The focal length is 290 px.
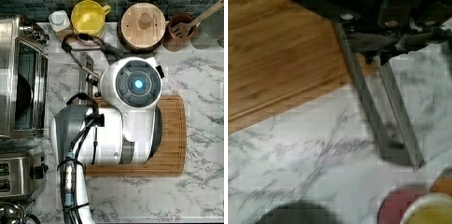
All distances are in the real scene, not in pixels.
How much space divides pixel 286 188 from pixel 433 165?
0.24m

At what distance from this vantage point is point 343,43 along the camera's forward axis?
0.44 metres

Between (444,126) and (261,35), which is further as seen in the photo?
(444,126)

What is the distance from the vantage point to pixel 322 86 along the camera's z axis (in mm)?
433

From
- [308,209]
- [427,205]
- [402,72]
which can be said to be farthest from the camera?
[402,72]

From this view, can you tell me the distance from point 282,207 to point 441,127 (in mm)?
289

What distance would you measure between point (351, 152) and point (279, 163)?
0.11 m

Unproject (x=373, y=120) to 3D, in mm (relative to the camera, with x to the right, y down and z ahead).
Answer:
(51, 13, 432)

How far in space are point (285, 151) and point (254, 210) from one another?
0.09 m

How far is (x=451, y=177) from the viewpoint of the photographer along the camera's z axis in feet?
1.51

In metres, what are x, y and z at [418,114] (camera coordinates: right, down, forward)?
(0.129, 0.004, 0.487)

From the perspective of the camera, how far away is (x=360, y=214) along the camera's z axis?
450 mm

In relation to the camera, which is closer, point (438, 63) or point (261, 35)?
point (261, 35)

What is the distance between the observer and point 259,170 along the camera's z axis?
41.9 cm

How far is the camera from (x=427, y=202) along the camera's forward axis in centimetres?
38.1

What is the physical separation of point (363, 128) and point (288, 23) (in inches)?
7.86

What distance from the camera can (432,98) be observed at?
49.5cm

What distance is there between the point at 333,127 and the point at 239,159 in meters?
0.15

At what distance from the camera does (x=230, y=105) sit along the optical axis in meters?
0.40

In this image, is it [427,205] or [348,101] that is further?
[348,101]

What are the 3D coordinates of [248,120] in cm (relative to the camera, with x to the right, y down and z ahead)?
(-13.1, 1.3, 40.5)

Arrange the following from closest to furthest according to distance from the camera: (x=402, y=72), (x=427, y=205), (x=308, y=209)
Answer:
(x=427, y=205)
(x=308, y=209)
(x=402, y=72)

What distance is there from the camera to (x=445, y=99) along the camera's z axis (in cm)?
50.0
